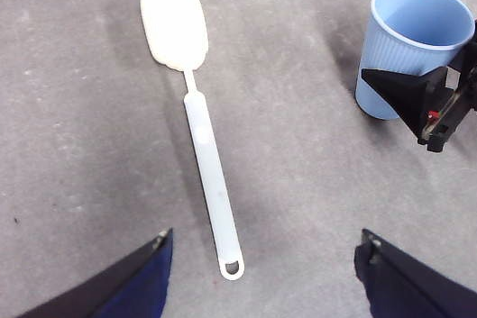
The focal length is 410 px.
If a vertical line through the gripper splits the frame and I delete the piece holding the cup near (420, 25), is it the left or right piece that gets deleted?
Right
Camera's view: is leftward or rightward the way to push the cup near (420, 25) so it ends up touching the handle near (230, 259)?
Leftward
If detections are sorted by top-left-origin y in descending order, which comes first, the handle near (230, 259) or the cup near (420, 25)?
The handle
